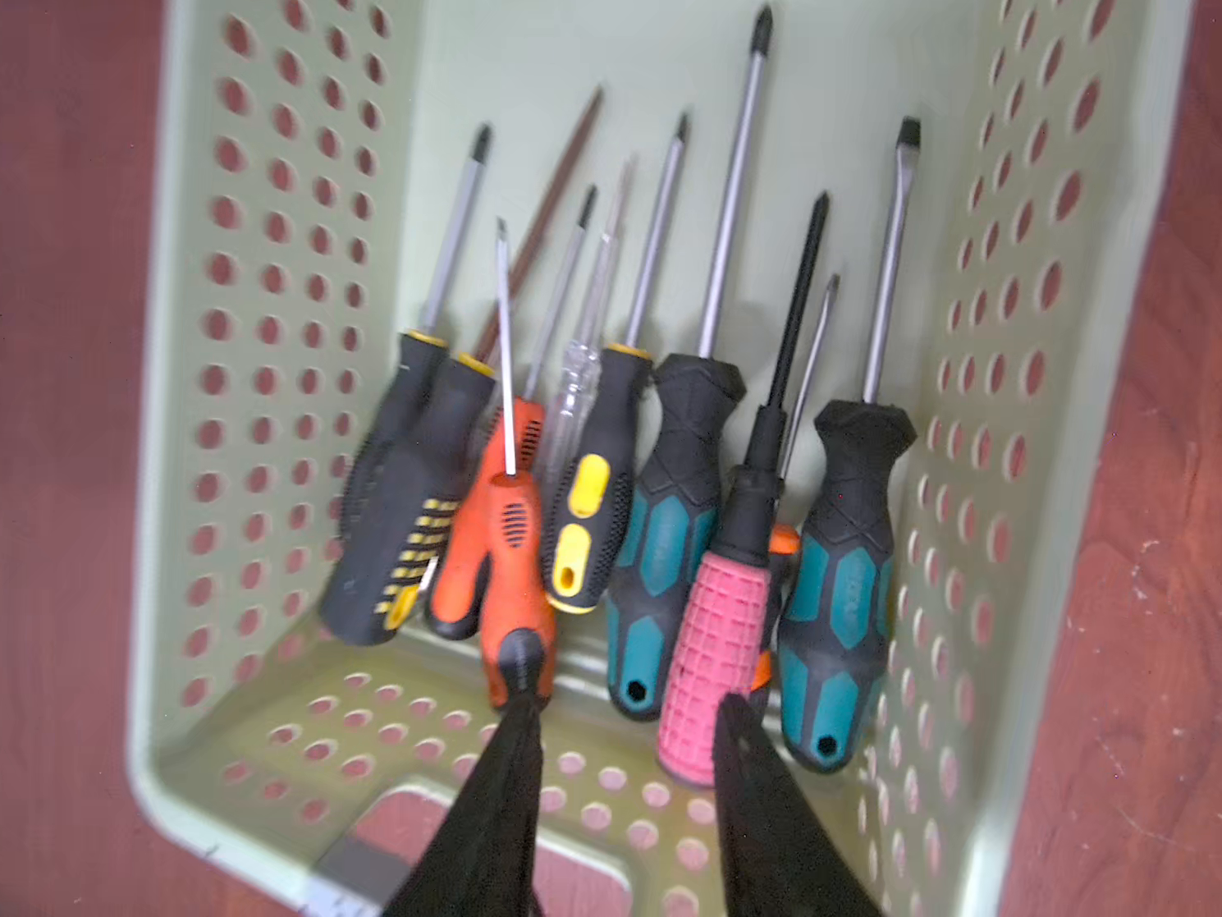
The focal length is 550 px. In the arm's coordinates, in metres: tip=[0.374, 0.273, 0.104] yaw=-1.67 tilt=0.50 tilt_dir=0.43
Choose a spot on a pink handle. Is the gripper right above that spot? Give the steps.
Pink handle: pixel (711, 648)
Where the gripper would land: (700, 611)
Error right in the picture: about 0.004 m
Error up in the picture: about -0.009 m
Picture right, in the arm's axes = (cos(yaw), sin(yaw)) = (cos(-1.67), sin(-1.67)) = (-0.099, -0.995)
Picture up, in the arm's axes = (-sin(yaw), cos(yaw)) = (0.995, -0.099)
Move = error right * picture right + error up * picture up = 0.004 * (-0.099, -0.995) + (-0.009) * (0.995, -0.099) = (-0.009, -0.003) m
Target = tip + move = (0.374, 0.273) + (-0.009, -0.003) = (0.365, 0.270) m
Distance to move = sqrt((-0.009)^2 + (-0.003)^2) = 0.009 m
Lined up (within 0.02 m)? 0.009 < 0.02, so yes
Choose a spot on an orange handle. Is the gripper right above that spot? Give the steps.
Orange handle: pixel (505, 546)
Where the gripper would land: (700, 611)
Error right in the picture: about -0.065 m
Error up in the picture: about 0.010 m
Picture right, in the arm's axes = (cos(yaw), sin(yaw)) = (cos(-1.67), sin(-1.67)) = (-0.099, -0.995)
Picture up, in the arm's axes = (-sin(yaw), cos(yaw)) = (0.995, -0.099)
Move = error right * picture right + error up * picture up = -0.065 * (-0.099, -0.995) + 0.010 * (0.995, -0.099) = (0.016, 0.064) m
Target = tip + move = (0.374, 0.273) + (0.016, 0.064) = (0.390, 0.337) m
Distance to move = sqrt(0.016^2 + 0.064^2) = 0.066 m
Lined up (within 0.02 m)? 0.066 >= 0.02, so no
